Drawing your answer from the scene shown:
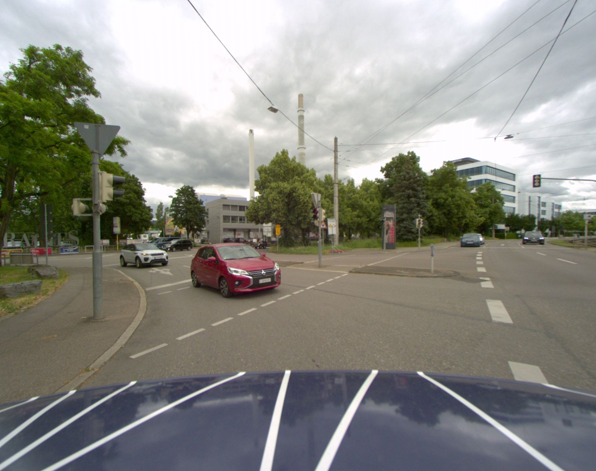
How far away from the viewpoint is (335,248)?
2840 cm

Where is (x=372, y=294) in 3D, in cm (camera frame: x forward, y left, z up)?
(701, -199, -159)

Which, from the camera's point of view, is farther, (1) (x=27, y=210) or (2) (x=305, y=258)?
(1) (x=27, y=210)

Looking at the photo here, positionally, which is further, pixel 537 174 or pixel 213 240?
pixel 213 240

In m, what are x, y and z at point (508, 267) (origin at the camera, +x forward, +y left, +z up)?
(10.98, -8.67, -1.33)

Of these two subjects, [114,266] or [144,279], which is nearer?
[144,279]

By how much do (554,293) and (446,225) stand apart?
52.1 m

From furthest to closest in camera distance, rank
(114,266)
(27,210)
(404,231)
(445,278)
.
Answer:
(27,210), (404,231), (114,266), (445,278)

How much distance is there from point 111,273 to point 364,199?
2227 inches

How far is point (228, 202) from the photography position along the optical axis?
72.8 meters

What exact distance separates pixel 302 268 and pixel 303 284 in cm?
513

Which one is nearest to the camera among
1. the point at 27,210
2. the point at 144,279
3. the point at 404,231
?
the point at 144,279

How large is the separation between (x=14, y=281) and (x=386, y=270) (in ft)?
55.8

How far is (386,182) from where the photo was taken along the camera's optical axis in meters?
45.3

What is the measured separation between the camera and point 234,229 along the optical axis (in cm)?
7711

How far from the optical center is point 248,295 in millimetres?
6502

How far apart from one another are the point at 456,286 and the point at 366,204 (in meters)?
50.5

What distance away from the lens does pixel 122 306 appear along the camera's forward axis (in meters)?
6.68

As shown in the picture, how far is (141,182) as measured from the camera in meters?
42.6

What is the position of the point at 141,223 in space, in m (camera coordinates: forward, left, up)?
(43.36, 27.07, 2.12)

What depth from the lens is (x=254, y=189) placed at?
37391mm

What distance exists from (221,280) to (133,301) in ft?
9.85

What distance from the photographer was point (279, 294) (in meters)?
7.50
